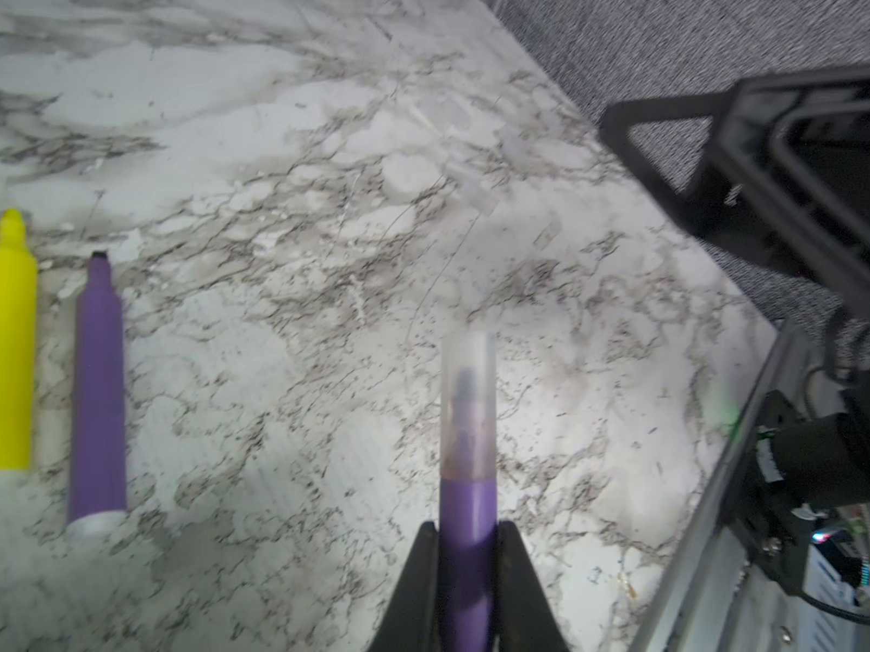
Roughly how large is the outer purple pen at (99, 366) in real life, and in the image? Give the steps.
Physical size ≈ 11.7 cm
Edge pixels: (97, 533), (101, 252)
Apparent size = √((101 - 97)² + (533 - 252)²) = 281 px
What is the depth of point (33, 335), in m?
0.153
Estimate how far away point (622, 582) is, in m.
0.214
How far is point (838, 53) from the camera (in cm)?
42.7
